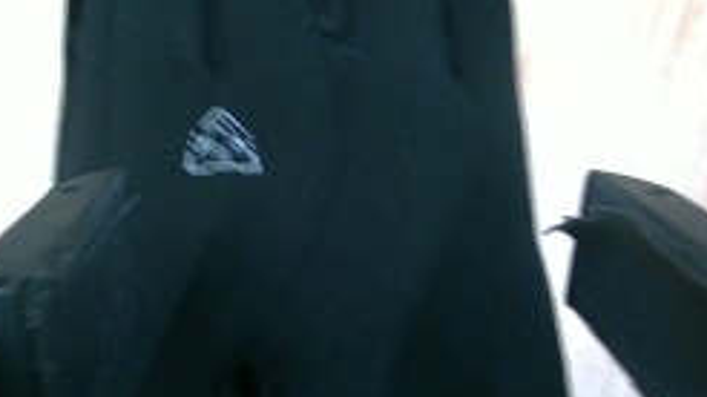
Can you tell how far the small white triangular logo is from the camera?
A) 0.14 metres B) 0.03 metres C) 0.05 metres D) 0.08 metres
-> A) 0.14 metres
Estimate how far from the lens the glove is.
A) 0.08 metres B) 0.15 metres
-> B) 0.15 metres
